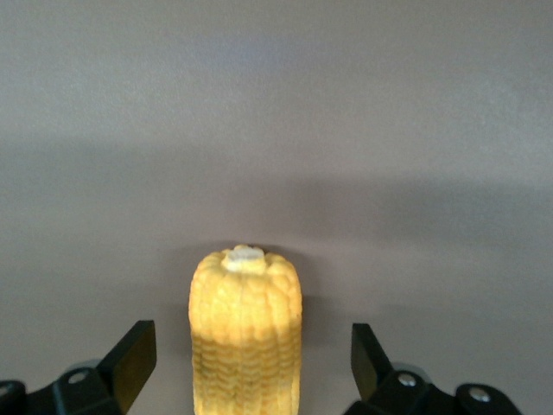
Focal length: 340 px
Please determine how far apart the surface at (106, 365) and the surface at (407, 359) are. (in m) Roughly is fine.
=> 0.15 metres
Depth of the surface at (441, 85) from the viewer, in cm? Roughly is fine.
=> 15 centimetres
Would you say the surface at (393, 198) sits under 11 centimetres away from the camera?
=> no
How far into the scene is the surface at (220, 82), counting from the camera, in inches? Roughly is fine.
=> 6 inches
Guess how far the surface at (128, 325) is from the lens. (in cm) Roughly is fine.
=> 18 centimetres
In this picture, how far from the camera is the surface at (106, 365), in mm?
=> 114 millimetres
